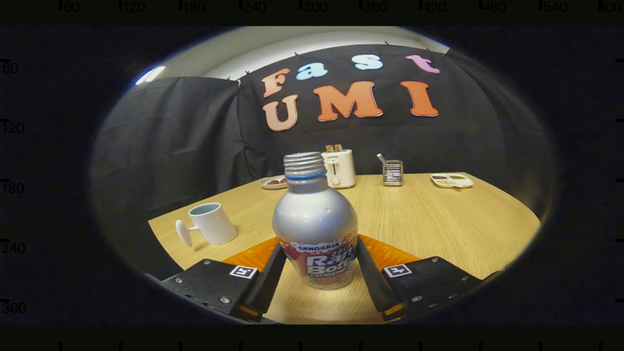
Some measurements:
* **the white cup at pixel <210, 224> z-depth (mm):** 247
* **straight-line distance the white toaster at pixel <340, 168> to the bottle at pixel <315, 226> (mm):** 484
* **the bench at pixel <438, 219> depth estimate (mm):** 246
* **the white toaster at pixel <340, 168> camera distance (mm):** 564
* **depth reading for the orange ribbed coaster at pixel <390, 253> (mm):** 98
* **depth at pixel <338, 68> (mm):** 696
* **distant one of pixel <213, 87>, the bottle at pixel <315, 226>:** pixel <213, 87>
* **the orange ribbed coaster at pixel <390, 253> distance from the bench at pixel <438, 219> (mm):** 246
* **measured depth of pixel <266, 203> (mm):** 524
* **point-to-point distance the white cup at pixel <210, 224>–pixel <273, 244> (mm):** 210
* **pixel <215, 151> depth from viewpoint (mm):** 885
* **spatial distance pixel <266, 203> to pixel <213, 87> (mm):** 1109
